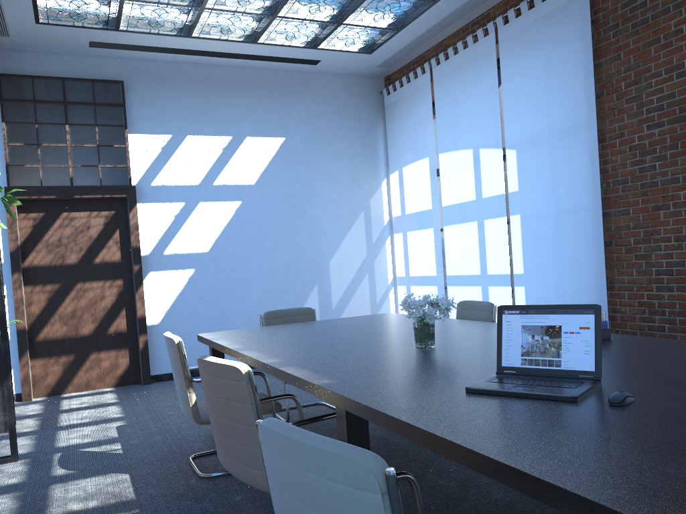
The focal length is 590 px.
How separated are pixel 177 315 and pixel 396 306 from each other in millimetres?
3162

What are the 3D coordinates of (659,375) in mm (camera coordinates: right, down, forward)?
(1156, 345, 2169)

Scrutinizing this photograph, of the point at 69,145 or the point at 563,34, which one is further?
the point at 69,145

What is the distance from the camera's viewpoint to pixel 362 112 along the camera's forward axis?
8580 mm

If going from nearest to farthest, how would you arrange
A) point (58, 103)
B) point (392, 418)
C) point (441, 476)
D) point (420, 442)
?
point (420, 442) → point (392, 418) → point (441, 476) → point (58, 103)

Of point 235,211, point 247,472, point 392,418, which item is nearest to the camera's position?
point 392,418

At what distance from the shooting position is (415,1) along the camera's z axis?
6271mm

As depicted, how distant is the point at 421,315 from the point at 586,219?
2.99 meters

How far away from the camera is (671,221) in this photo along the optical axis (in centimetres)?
473

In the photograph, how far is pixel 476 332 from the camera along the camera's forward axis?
374 cm

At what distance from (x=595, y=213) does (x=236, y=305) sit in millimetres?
4528

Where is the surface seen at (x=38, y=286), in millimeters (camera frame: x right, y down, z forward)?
(-3542, 71, 6906)

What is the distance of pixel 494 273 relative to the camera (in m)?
6.65

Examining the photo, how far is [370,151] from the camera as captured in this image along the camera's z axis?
863cm

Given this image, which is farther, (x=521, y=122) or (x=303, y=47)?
(x=303, y=47)

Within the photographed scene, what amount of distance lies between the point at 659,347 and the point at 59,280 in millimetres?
6423

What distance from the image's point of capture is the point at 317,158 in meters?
8.29

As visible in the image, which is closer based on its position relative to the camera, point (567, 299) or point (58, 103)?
point (567, 299)

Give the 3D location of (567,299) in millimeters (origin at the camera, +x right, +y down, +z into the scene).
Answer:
(2148, 181, 5691)

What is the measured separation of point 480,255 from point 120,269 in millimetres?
4334

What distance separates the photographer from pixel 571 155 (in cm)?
551

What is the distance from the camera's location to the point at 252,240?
311 inches

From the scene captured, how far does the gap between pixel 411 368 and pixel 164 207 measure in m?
5.57
